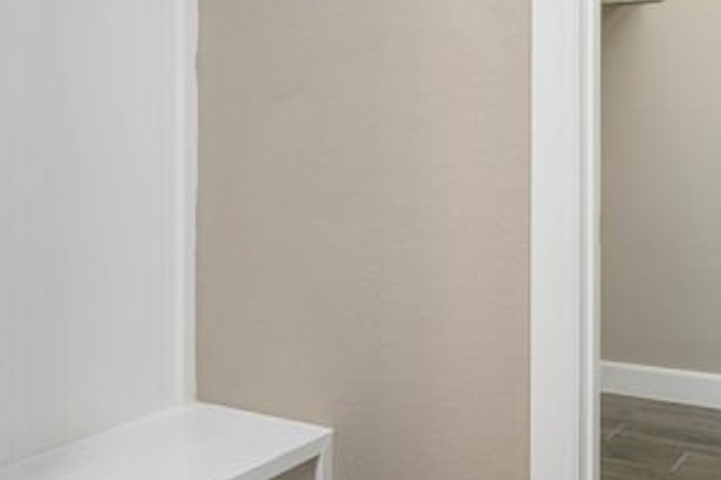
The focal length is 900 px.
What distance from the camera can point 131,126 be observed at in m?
1.83

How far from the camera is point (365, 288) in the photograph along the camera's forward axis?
67.8 inches

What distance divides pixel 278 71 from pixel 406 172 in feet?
1.17

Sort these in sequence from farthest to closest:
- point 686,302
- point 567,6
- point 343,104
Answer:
point 686,302
point 343,104
point 567,6

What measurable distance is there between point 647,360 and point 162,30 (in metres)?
2.40

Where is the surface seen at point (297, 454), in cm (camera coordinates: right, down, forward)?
(-10, 38, 168)

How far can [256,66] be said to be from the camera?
1.83 m

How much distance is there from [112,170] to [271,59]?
371mm

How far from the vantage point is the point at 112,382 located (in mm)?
1833

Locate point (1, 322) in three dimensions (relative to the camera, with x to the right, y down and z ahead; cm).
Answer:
(-60, 13, 165)

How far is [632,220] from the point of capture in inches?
136

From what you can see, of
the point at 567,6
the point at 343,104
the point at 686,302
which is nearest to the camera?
the point at 567,6

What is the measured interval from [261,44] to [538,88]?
619mm

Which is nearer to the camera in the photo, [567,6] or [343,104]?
[567,6]

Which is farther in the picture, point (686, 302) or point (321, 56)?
point (686, 302)

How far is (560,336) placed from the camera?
1.50 m

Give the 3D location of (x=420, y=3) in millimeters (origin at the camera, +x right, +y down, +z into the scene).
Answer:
(109, -431, 1599)

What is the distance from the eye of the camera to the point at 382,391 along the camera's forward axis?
5.64ft

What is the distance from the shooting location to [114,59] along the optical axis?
1.78m

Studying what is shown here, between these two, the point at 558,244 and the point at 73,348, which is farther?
the point at 73,348

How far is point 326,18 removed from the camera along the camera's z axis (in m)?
1.72

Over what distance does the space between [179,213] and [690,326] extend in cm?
220

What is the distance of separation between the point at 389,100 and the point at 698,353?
2.21m
